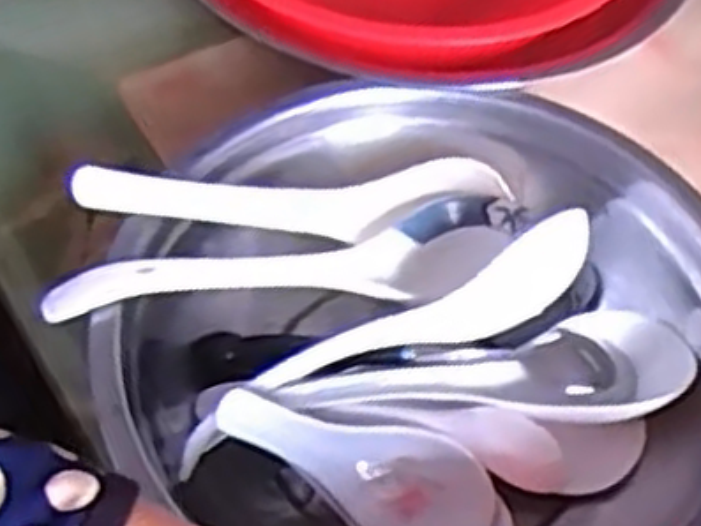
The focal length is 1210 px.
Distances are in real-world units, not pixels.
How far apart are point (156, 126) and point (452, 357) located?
0.683 ft

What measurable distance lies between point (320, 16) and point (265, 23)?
2.6 centimetres

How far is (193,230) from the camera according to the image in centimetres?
50.2

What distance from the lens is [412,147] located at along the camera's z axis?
55.2 centimetres

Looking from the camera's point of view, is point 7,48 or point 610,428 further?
point 7,48

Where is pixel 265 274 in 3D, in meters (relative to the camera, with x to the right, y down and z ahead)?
(-0.035, 0.005, 0.494)

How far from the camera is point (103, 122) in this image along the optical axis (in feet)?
2.031

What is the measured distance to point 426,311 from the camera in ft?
1.646

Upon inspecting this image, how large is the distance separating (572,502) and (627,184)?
15.0 centimetres

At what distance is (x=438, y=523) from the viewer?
0.481 metres

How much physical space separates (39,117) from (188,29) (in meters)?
0.093

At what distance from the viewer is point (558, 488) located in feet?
1.609

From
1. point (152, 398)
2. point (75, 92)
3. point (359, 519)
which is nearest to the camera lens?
point (359, 519)

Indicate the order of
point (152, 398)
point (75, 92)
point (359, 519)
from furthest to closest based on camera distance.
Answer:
1. point (75, 92)
2. point (152, 398)
3. point (359, 519)

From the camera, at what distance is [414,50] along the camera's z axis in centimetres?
56.6

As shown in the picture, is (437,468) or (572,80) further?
(572,80)

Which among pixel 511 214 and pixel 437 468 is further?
pixel 511 214

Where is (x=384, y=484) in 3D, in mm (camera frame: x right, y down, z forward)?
(13, 87, 477)

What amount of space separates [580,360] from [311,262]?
0.412ft

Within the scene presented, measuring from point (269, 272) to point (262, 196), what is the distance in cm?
3.5

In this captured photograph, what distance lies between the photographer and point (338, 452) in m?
0.469

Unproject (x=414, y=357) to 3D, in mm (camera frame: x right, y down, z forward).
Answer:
(27, 40, 511)

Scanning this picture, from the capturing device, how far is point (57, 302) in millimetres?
460
